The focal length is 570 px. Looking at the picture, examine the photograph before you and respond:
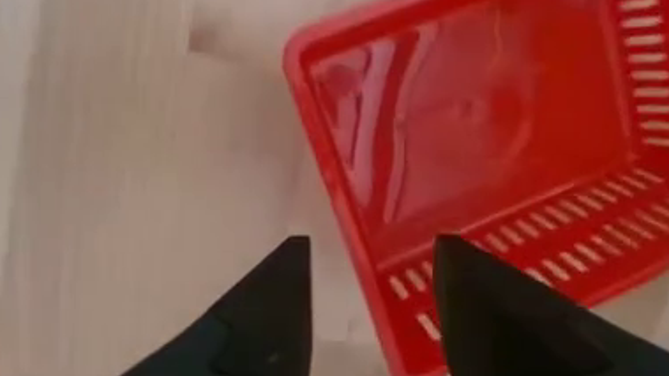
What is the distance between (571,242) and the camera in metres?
0.222

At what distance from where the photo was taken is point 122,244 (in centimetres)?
20.9

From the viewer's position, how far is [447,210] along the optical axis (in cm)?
23.7

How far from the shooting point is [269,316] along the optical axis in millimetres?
75

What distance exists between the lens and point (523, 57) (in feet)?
0.751

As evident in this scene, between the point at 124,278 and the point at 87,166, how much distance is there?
44 millimetres

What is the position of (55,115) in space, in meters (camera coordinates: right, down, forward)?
(-0.096, -0.025, 0.192)

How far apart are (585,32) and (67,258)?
219 millimetres

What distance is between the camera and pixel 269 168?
21.8cm

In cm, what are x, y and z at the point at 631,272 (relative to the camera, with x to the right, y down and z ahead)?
(10.2, 2.9, 20.0)

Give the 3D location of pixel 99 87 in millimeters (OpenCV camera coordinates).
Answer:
(-81, -35, 194)

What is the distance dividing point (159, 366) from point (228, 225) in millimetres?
159

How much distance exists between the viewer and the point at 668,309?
0.294 metres

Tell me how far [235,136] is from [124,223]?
5.2cm

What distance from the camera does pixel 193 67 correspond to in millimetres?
201

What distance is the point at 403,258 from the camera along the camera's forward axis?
0.236 m

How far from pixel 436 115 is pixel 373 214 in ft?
0.151
